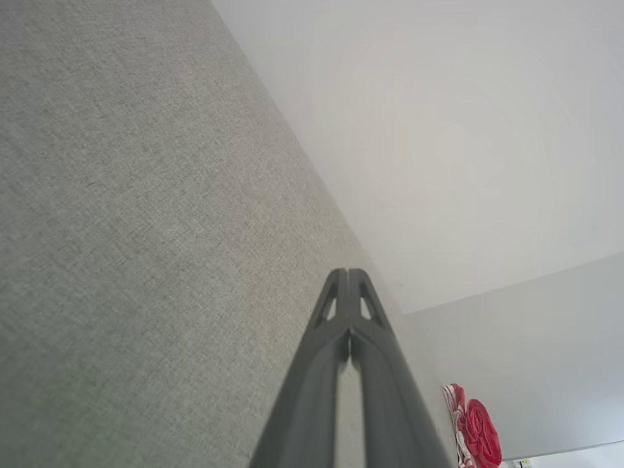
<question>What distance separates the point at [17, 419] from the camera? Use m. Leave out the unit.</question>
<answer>0.114</answer>
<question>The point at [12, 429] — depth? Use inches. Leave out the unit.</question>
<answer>4.4</answer>
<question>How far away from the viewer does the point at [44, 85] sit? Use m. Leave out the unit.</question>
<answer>0.156</answer>
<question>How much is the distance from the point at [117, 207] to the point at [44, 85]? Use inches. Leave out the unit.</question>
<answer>2.6</answer>
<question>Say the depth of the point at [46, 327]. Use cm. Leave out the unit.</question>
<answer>12.8</answer>
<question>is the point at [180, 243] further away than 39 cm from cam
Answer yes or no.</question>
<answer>no</answer>
